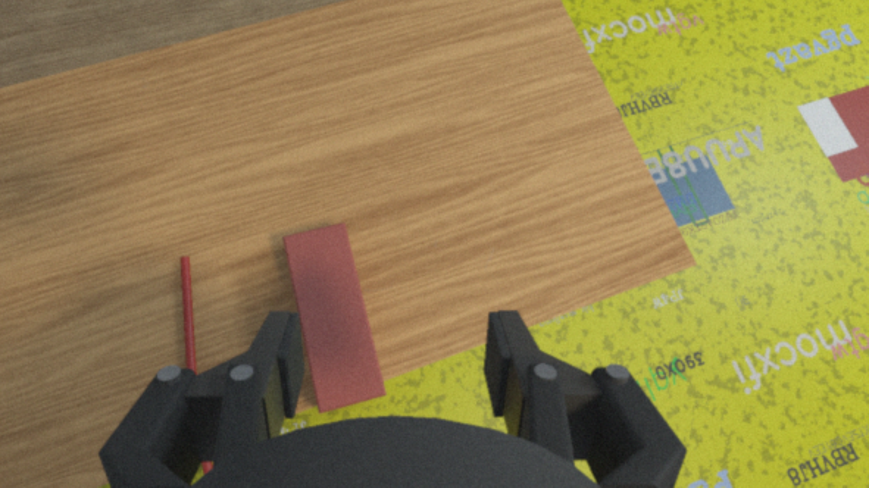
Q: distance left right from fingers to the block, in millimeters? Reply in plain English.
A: About 31 millimetres left, I think.
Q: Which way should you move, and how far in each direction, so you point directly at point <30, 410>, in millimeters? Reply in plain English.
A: Just 184 millimetres left and 112 millimetres down.
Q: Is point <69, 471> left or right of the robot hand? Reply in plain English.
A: Left, as far as I can tell.
